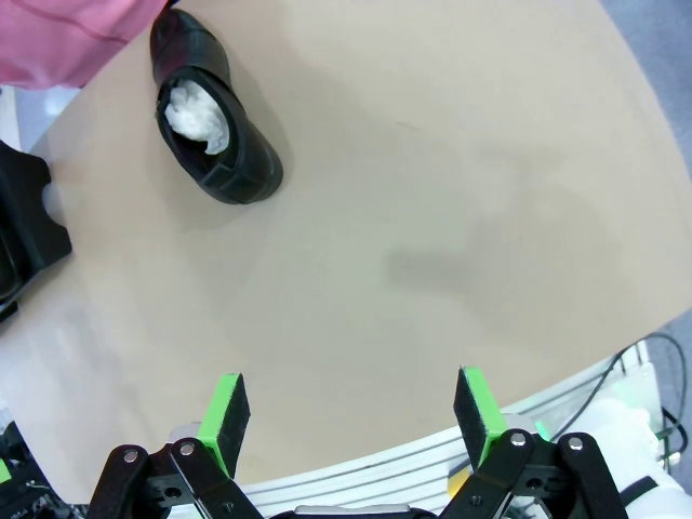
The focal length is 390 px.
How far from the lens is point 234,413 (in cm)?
12.0

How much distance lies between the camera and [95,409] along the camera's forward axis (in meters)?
0.497

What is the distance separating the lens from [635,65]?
0.947 feet

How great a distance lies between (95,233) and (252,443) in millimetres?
342

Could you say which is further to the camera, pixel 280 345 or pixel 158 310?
pixel 158 310

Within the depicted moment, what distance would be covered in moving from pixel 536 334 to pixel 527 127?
20.0cm

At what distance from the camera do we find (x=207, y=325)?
426 mm

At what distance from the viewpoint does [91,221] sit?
0.451 metres

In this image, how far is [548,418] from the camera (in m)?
0.469

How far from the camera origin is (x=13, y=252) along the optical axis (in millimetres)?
388

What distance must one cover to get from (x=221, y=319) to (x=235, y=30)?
329 millimetres

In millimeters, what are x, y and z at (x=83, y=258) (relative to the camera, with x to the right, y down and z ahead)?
(-365, -12, 462)

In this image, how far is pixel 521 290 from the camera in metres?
0.348

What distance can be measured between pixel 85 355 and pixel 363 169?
0.477 meters

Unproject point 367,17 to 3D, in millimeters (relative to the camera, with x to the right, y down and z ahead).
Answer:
(21, -255, 345)

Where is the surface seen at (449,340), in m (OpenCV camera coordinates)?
(0.100, 0.070, 0.369)

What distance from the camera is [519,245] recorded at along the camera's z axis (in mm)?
344

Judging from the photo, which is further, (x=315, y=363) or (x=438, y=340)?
(x=315, y=363)

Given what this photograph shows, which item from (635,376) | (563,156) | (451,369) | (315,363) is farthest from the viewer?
(635,376)

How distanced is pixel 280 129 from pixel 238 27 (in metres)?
0.142

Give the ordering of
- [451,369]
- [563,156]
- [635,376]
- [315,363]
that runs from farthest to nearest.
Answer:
1. [635,376]
2. [315,363]
3. [451,369]
4. [563,156]

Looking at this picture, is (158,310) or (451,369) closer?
(451,369)
